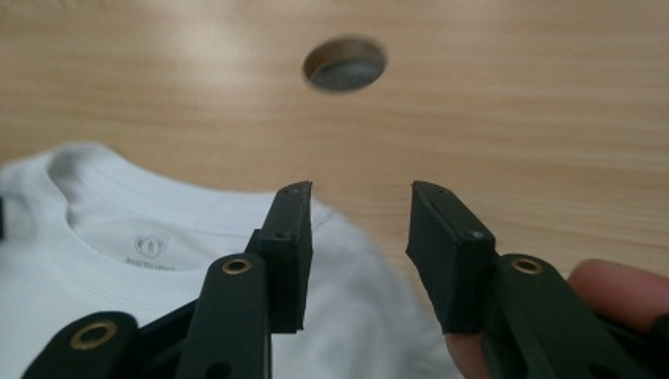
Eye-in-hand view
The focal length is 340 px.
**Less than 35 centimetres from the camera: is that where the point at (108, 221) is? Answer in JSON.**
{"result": true}

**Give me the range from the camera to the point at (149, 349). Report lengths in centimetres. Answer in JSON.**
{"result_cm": 6.1}

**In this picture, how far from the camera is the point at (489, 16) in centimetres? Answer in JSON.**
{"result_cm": 20.2}

